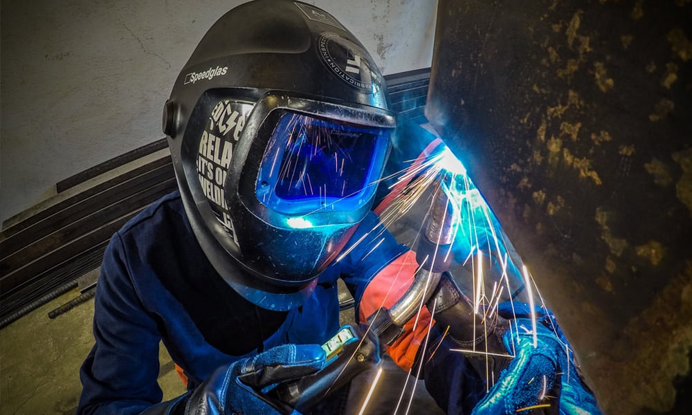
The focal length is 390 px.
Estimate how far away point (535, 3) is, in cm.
14.2
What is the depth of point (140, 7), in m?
0.611
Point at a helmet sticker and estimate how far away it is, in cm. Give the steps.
Position in the image: (219, 155)
Edges: (226, 99), (233, 239)
Apparent size = √((233 − 226)² + (239 − 99)²) = 140 px
True size ≈ 11.2 cm
Depth = focal length × true size ÷ apparent size = 390 × 11.2 ÷ 140 = 31.2 cm
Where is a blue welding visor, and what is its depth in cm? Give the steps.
Position in the image: (320, 165)
Edges: (258, 178), (387, 151)
Apparent size = √((387 − 258)² + (178 − 151)²) = 132 px
True size ≈ 11.7 cm
Depth = focal length × true size ÷ apparent size = 390 × 11.7 ÷ 132 = 34.6 cm
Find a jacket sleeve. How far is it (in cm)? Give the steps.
Position in the image: (384, 283)
Edges: (363, 220), (413, 364)
Apparent size = √((413 − 363)² + (364 − 220)²) = 152 px
True size ≈ 18.6 cm
Depth = focal length × true size ÷ apparent size = 390 × 18.6 ÷ 152 = 47.7 cm
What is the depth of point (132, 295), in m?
0.332
